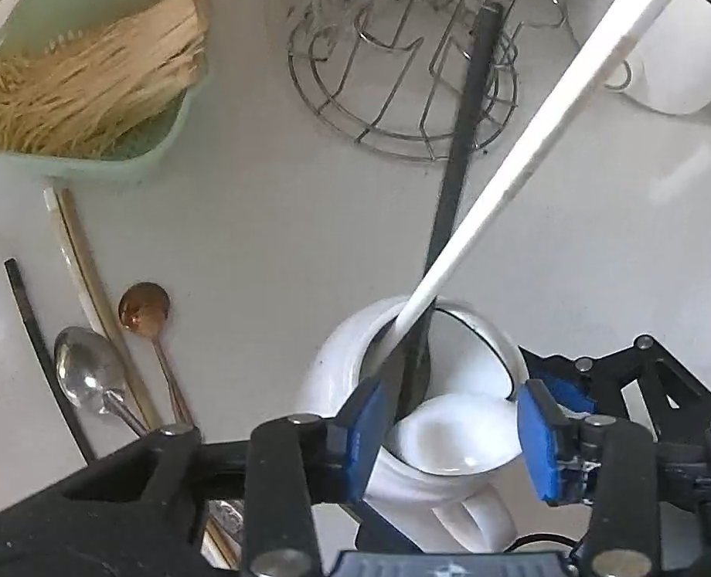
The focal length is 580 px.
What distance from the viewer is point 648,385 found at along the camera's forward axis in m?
0.204

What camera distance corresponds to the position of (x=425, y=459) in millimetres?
194

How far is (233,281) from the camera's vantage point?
0.329 m

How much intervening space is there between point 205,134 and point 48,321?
5.96 inches

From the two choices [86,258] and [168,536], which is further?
[86,258]

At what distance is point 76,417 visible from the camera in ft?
0.946

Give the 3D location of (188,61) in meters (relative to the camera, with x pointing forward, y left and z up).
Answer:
(0.278, 0.090, 0.115)

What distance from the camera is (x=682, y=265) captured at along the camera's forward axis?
39.5 cm

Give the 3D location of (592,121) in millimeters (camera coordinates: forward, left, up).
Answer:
(420, -186, 133)

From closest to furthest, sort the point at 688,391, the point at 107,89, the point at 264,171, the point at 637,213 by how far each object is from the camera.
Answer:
the point at 688,391 < the point at 107,89 < the point at 264,171 < the point at 637,213

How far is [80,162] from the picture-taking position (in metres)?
0.265

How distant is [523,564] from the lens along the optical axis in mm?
61

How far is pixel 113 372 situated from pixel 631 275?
345mm

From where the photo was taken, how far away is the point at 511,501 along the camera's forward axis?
0.318m

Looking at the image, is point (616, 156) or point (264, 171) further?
point (616, 156)

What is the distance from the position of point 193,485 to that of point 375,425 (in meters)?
0.053

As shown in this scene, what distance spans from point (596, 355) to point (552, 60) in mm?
247

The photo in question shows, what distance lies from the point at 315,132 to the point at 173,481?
1.026 ft

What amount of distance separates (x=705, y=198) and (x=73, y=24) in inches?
19.71

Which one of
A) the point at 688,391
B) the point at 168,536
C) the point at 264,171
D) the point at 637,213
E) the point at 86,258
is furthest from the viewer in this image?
the point at 637,213

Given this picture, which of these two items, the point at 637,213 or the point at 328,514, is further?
the point at 637,213

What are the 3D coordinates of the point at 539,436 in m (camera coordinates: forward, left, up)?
(0.111, -0.036, -0.030)

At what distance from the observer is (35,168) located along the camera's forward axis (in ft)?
0.897
